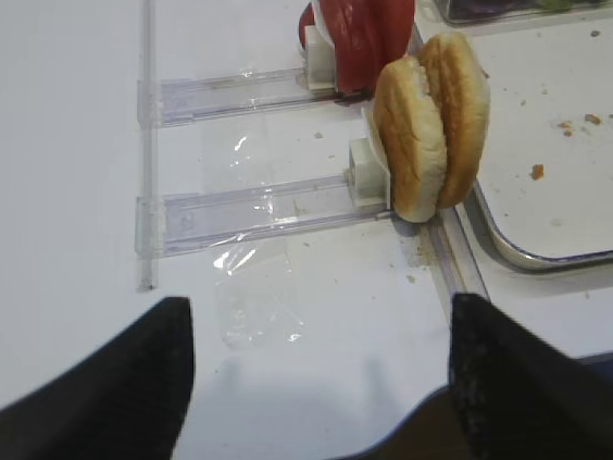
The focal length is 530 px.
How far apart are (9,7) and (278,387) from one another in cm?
38.6

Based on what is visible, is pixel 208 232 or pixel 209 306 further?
pixel 208 232

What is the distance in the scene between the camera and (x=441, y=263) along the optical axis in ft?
1.01

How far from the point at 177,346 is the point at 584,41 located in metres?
0.40

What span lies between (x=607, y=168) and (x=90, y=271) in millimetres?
321

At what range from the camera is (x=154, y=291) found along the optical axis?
30.4cm

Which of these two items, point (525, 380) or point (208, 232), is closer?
point (525, 380)

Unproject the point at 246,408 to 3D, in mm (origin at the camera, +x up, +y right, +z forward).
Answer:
(-88, -30, 270)

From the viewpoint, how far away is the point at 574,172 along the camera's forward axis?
1.093 ft

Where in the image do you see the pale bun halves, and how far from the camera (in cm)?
(432, 125), 25.1 cm

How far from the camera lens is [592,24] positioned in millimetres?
404

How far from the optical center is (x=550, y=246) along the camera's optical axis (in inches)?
12.11

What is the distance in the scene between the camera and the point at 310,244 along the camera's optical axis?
316 mm

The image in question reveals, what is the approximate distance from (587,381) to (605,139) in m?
0.32

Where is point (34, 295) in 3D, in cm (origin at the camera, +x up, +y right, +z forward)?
(-3.6, -15.2, 30.5)

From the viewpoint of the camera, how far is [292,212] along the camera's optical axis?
12.92 inches

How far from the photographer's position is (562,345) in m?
0.28

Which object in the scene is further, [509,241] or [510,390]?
[509,241]
